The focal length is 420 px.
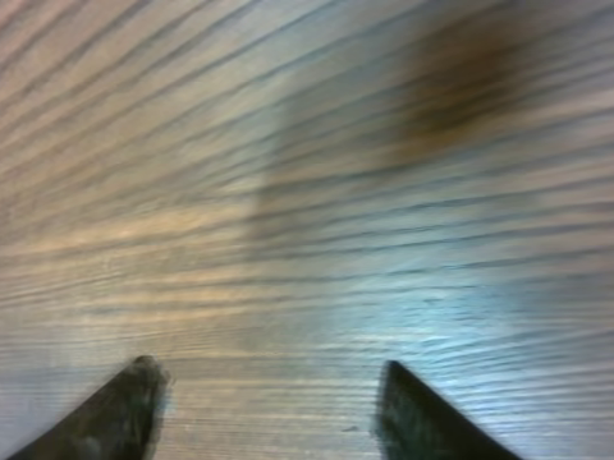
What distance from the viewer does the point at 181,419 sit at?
0.676 feet

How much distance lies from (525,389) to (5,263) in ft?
0.73

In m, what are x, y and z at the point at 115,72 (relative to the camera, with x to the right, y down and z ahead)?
(-0.061, -0.051, 0.128)

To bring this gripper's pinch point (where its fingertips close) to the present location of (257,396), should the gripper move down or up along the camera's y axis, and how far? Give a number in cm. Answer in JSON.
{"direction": "down", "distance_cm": 4.0}

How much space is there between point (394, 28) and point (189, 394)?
6.91 inches

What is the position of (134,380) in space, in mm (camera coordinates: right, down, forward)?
(-34, 29, 79)

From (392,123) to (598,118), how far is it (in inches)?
1.95

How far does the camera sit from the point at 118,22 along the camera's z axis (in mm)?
121

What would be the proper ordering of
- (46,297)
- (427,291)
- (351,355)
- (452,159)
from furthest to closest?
(46,297) → (351,355) → (427,291) → (452,159)

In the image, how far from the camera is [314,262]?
0.476 feet

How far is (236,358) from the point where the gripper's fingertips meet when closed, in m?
0.09

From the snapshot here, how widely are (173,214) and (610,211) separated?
0.13 m

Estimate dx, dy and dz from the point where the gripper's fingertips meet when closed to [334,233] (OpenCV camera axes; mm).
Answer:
(16, -33, 43)

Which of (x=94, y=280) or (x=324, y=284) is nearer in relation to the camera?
(x=324, y=284)

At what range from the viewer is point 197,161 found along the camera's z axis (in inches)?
5.39

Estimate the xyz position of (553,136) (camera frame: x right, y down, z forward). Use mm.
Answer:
(63, -24, 111)

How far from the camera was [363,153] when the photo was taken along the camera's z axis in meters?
0.12

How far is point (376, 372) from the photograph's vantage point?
0.531 feet

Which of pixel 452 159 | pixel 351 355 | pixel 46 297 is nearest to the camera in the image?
pixel 452 159

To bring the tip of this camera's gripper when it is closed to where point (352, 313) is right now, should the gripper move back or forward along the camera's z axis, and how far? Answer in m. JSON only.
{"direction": "forward", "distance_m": 0.057}

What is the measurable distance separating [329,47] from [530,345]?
114 millimetres

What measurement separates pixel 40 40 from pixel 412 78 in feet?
0.39

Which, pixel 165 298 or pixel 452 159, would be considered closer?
pixel 452 159

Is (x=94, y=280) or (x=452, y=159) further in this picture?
(x=94, y=280)

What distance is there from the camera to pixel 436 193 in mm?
125

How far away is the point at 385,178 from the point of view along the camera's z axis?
12.6 centimetres

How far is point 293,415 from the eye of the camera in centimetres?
18.5
